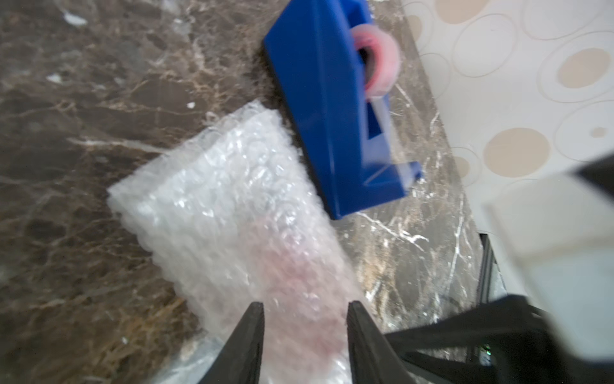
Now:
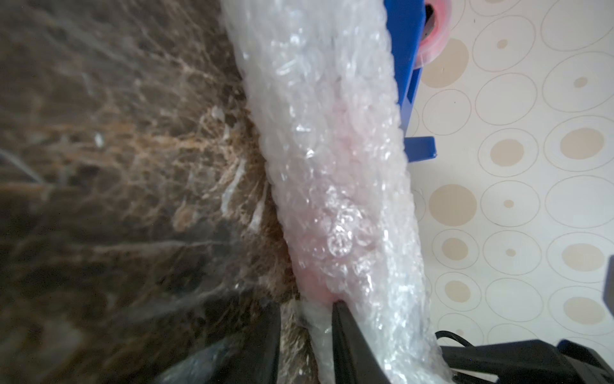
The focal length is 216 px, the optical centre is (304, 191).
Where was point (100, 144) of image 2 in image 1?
[126, 342]
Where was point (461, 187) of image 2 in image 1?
[524, 129]
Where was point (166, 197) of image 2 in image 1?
[172, 345]
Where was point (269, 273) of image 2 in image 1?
hidden
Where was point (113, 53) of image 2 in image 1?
[116, 286]
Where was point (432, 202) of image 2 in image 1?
[489, 156]
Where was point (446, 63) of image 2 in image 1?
out of view
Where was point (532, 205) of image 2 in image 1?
out of view
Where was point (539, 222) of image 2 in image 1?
out of view
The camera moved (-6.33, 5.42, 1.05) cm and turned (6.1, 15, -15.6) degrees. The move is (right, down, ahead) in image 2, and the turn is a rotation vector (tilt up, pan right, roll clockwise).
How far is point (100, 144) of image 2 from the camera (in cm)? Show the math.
Same point in image 1: (126, 342)
Lens distortion: small, but non-square pixels can throw off triangulation
Depth ≈ 5.2 cm
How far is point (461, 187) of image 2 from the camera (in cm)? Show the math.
Same point in image 1: (524, 129)
Lens distortion: small
Corrected for the turn = (524, 129) rotated by (-6.1, -15, 15.6) degrees = (434, 205)
Disparity in x = 434 - 461 = -27 px
Pixels from centre = 434 - 304 = 130 px
Depth = (focal length · move right - pixels from centre · move ahead) / disparity = (216 · (-6.33) - 130 · 1.05) / (-27) = (-1367.28 - 136.5) / (-27) = -1503.78 / (-27) = 55.7 cm
